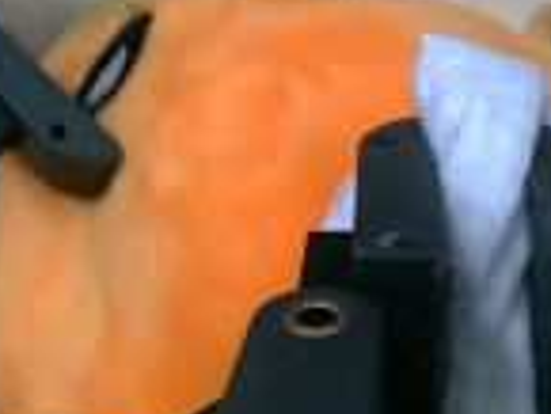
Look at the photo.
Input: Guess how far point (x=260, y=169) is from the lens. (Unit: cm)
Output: 11.0 centimeters
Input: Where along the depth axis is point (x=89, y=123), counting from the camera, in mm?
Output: 136 millimeters
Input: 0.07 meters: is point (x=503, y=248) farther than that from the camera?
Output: Yes
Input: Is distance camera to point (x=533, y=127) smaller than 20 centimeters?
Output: Yes
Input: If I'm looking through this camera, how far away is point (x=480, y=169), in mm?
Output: 94 millimeters
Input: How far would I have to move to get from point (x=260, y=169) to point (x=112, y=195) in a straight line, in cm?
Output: 2.8 centimeters
